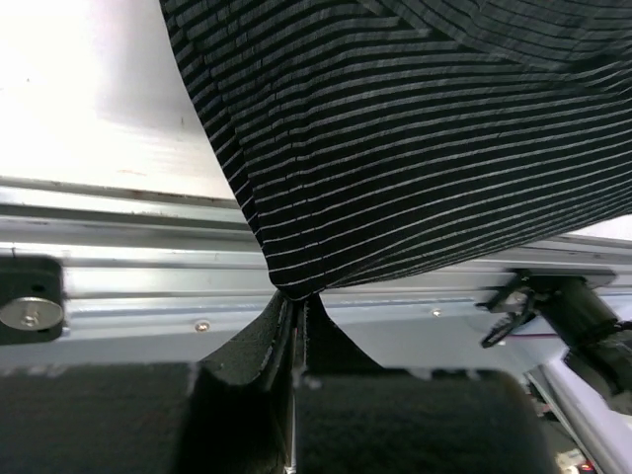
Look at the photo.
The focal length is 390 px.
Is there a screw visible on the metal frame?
Yes, there are small screws on the metal frame.

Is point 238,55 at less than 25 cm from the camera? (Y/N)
Y

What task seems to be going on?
The gripper seems to be picking up or moving a piece of fabric.

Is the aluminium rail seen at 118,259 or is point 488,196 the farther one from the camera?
the aluminium rail seen at 118,259

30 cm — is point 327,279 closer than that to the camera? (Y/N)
Y

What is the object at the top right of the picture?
A dark cloth with thin light stripes

